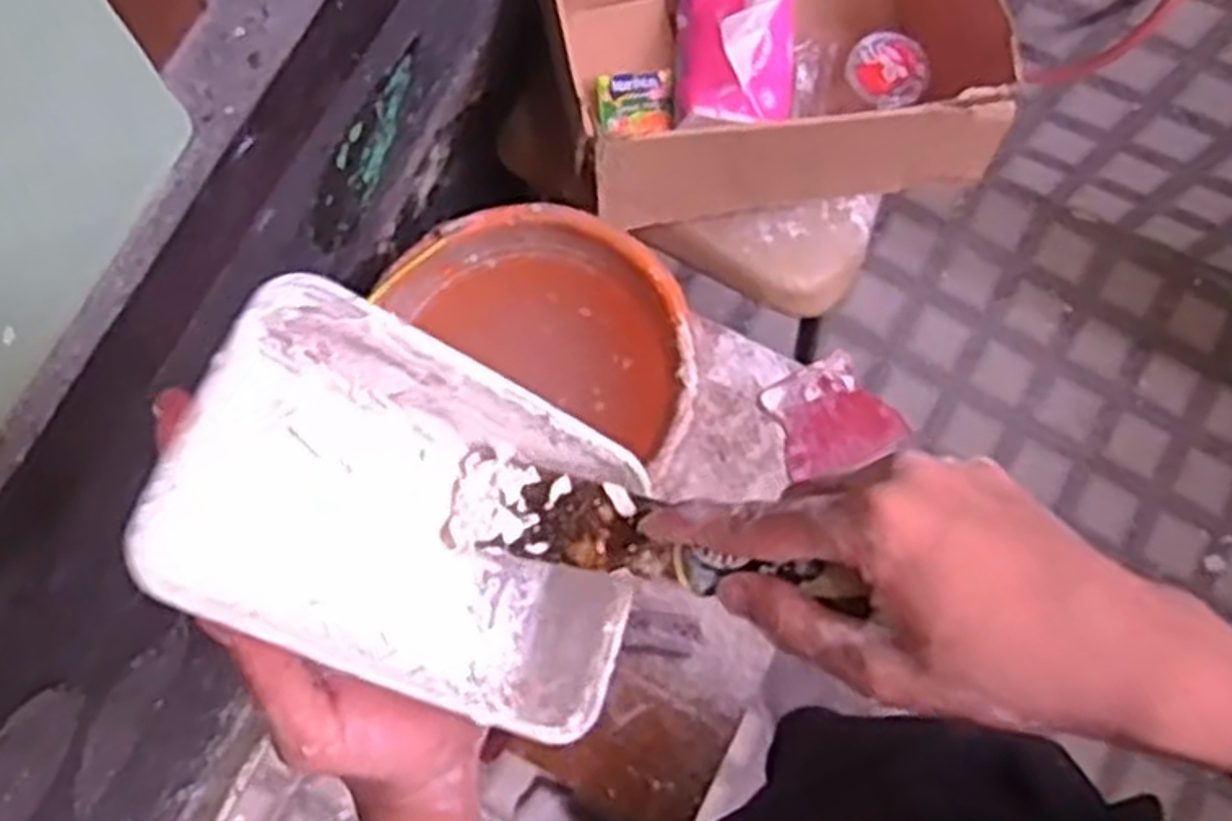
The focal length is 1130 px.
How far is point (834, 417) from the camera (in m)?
1.09
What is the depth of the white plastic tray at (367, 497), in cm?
39.6
